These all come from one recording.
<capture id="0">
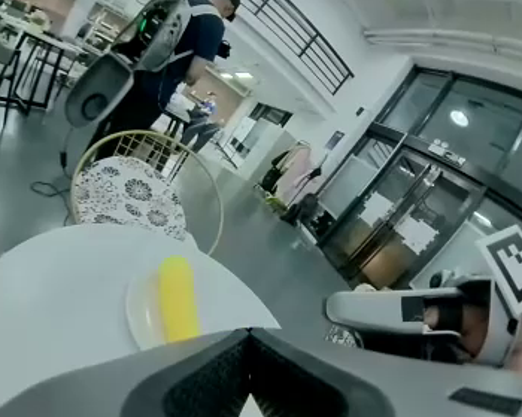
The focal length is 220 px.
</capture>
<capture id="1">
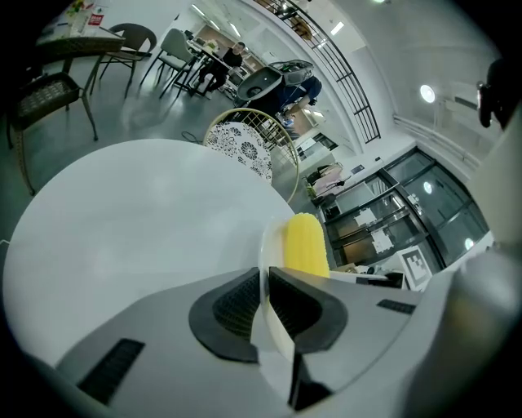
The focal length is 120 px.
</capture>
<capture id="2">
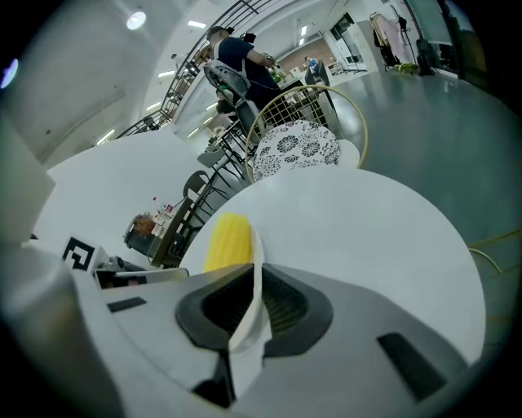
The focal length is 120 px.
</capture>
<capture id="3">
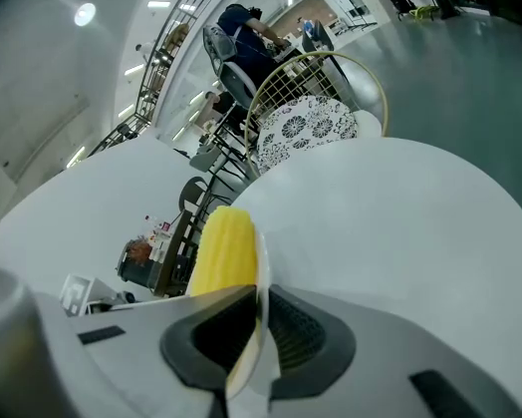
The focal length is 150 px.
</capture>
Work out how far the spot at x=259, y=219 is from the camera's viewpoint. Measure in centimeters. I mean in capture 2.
20 cm
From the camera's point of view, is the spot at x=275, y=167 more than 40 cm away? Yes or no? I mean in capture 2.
yes
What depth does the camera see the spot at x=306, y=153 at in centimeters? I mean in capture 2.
49 cm
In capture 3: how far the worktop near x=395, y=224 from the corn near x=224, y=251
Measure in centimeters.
14 cm
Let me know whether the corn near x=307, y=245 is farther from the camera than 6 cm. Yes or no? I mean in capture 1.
yes
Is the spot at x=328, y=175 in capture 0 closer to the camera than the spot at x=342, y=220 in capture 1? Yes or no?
no
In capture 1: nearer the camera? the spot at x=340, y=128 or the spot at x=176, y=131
the spot at x=176, y=131
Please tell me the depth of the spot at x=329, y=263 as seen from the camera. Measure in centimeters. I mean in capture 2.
10 cm
